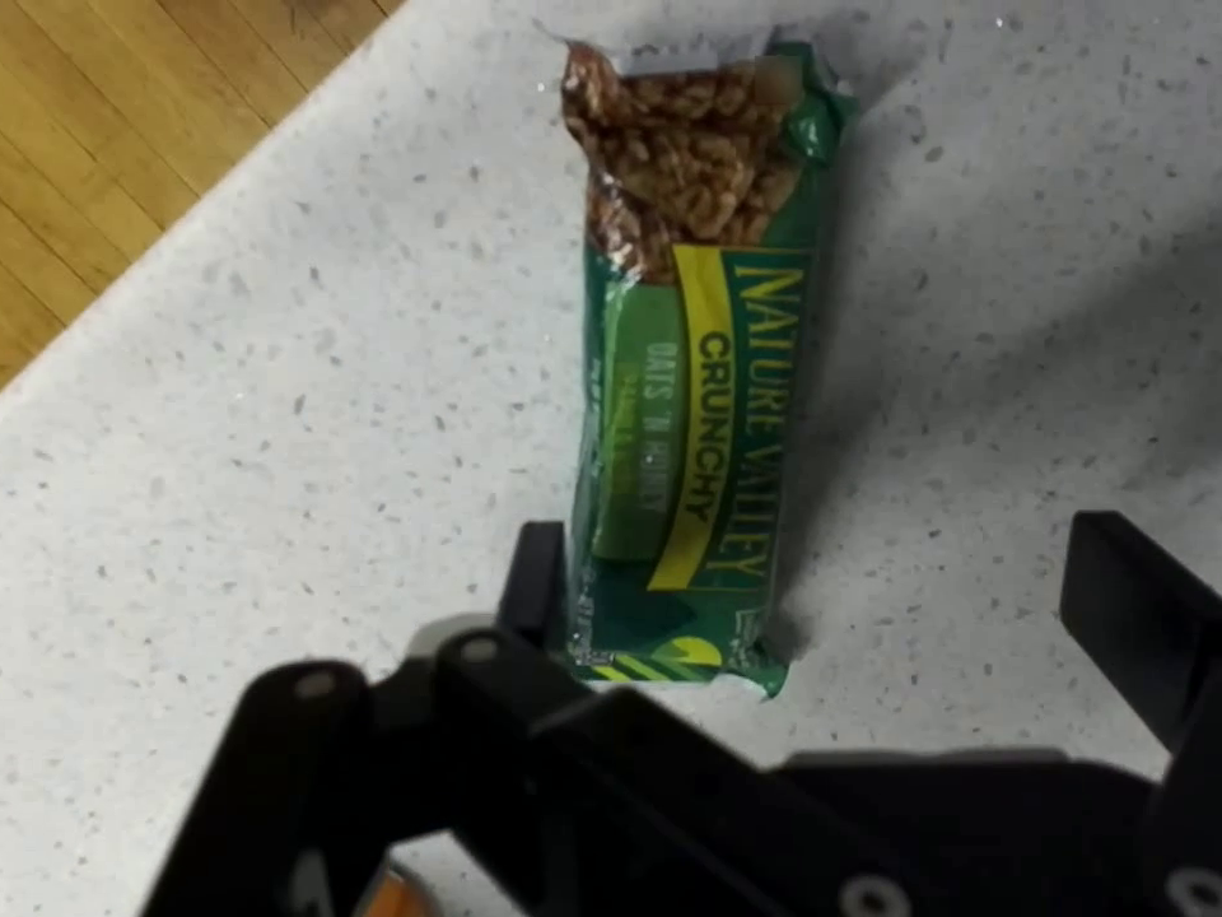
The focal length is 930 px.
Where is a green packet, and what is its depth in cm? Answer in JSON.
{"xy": [704, 129], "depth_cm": 14.9}
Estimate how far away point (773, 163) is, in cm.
15.0
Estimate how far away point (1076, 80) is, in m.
0.165
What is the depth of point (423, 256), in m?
0.179
